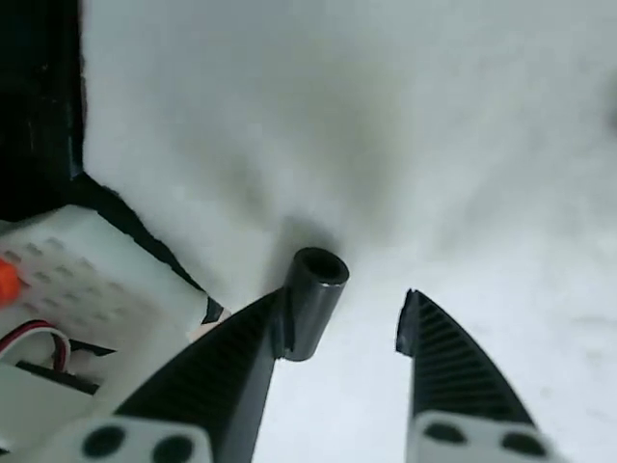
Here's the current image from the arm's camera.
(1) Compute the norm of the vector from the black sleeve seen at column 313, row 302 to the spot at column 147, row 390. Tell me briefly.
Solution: Just about 5.4 centimeters.
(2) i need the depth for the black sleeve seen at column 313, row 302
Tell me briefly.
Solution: 12.9 centimeters from the camera.
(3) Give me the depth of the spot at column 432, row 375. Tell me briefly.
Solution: About 9.1 centimeters from the camera.
